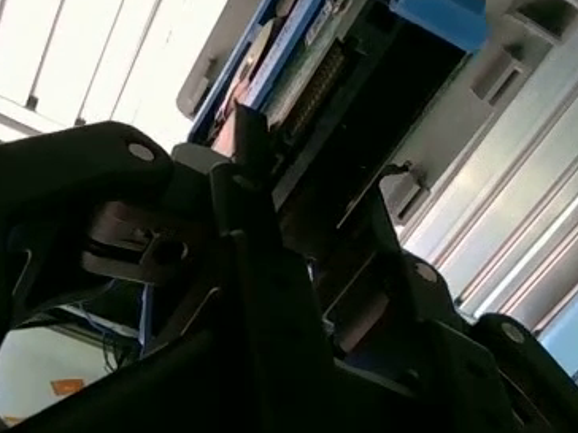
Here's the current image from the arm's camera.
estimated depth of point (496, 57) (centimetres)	45
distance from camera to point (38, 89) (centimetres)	47
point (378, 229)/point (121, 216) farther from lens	point (378, 229)
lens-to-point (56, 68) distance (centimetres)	46
